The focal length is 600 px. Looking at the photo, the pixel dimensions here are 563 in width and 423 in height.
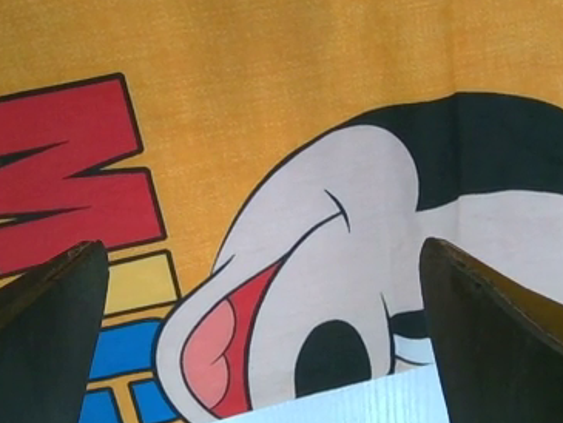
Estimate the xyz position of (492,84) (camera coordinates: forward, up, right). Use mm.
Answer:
(273, 58, 95)

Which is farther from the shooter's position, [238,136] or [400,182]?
[400,182]

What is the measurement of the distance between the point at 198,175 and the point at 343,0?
94 mm

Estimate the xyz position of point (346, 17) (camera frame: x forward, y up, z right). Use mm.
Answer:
(245, 80, 27)

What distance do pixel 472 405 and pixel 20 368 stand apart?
0.081 meters

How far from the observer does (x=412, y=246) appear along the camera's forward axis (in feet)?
0.971

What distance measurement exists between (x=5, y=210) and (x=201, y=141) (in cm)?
8.6

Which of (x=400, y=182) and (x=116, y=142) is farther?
(x=400, y=182)

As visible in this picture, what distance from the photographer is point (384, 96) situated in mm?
262

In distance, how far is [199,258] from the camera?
27.4 centimetres

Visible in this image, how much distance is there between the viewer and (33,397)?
104 millimetres

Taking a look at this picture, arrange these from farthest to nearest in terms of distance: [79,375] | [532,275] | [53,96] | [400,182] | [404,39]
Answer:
[532,275]
[400,182]
[404,39]
[53,96]
[79,375]

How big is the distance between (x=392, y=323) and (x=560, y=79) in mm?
142

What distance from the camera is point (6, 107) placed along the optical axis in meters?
0.228

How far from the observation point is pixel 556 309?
101 mm

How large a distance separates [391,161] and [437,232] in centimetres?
4.6

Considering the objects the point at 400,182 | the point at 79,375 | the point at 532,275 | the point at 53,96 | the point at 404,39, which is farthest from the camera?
the point at 532,275

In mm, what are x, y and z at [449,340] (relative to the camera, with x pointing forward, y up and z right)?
(128, -27, 35)

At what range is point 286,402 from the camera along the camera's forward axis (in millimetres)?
317

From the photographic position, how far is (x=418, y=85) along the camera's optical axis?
263 mm

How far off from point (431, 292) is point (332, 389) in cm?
19.1

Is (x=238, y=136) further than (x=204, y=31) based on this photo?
Yes

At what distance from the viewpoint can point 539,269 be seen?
1.053 ft
